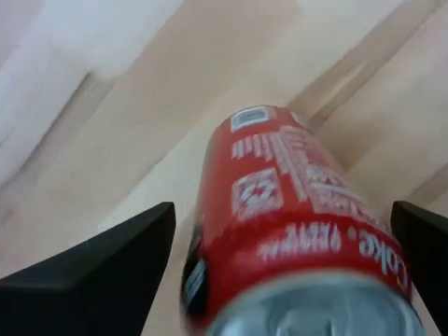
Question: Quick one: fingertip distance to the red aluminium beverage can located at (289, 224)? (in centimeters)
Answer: About 4 centimeters from the red aluminium beverage can located at (289, 224).

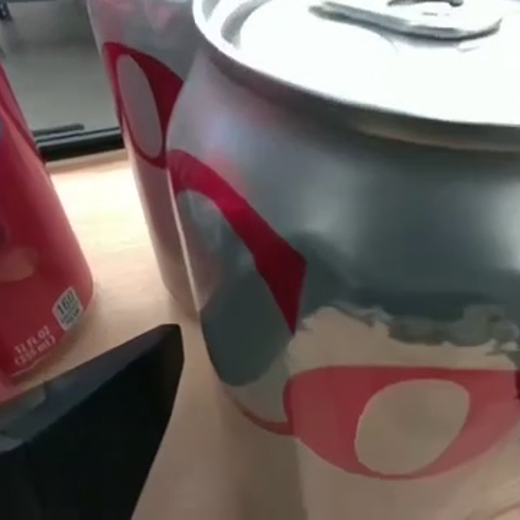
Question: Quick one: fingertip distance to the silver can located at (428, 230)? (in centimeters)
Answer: About 6 centimeters from the silver can located at (428, 230).

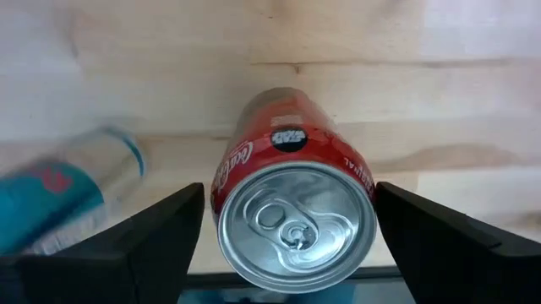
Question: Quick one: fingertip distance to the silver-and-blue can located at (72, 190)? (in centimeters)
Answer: About 11 centimeters from the silver-and-blue can located at (72, 190).

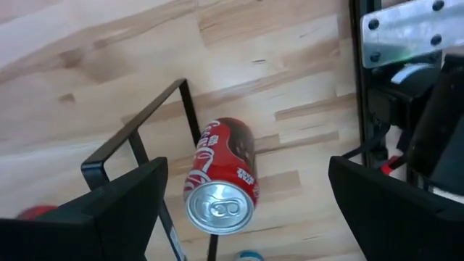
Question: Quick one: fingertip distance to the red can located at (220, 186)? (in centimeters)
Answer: About 8 centimeters from the red can located at (220, 186).

